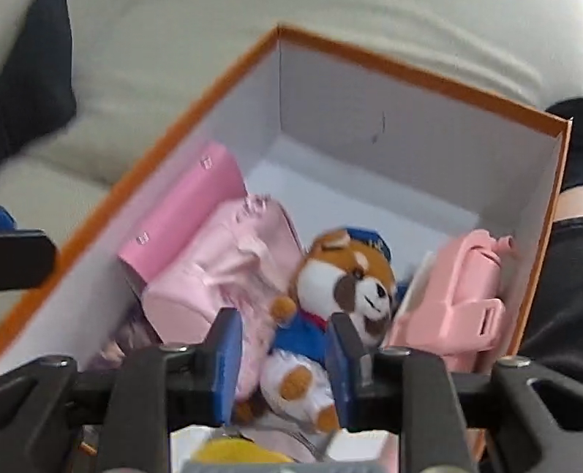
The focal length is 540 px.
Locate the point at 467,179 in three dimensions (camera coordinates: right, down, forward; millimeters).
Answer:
(129, -41, 388)

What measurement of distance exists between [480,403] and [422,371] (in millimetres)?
12

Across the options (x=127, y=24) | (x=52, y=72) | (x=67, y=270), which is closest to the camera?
(x=67, y=270)

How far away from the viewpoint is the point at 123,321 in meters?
0.33

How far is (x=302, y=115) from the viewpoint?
0.42m

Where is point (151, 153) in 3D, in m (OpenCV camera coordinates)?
(-0.078, -0.046, 0.297)

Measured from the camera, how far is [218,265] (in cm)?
29.7

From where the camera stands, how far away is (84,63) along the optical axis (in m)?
0.58

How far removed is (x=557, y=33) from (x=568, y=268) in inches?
16.73

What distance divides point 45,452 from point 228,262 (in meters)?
0.23

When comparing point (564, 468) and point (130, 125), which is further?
point (130, 125)

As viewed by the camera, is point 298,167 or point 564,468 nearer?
point 564,468

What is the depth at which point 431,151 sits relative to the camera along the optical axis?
387 mm

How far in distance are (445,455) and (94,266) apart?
0.837 feet

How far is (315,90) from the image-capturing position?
0.40 m

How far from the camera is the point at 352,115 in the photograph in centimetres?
39.9

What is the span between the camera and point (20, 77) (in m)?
0.50
